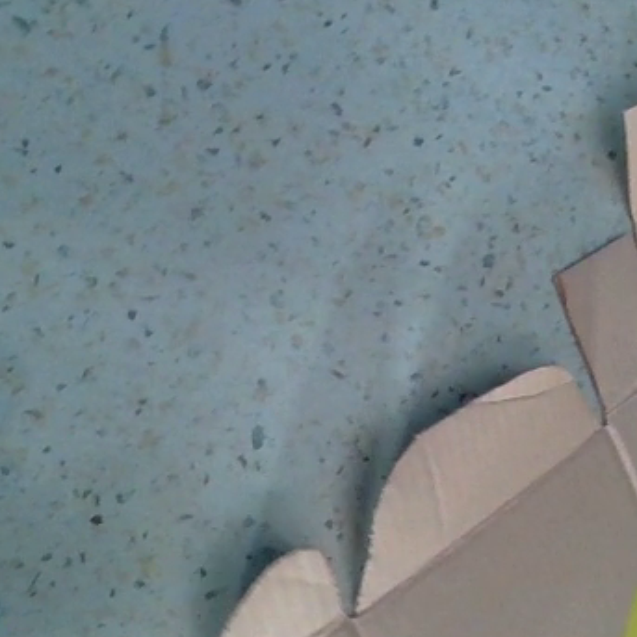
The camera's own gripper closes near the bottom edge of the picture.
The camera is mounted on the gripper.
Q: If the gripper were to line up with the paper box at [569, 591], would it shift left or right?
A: right
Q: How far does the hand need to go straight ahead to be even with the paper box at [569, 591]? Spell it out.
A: nine centimetres
